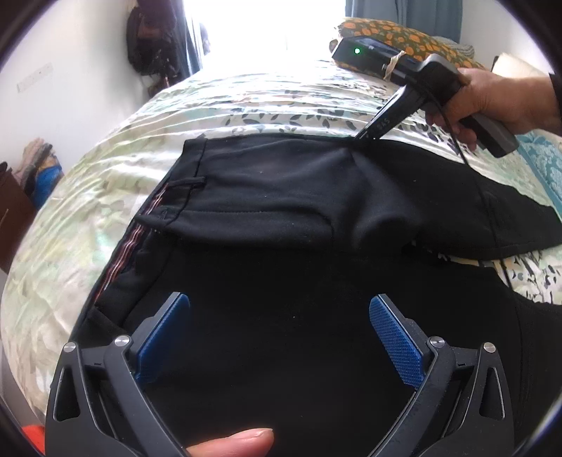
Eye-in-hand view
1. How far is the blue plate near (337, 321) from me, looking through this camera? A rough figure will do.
I can't answer that: there isn't a blue plate in the photo.
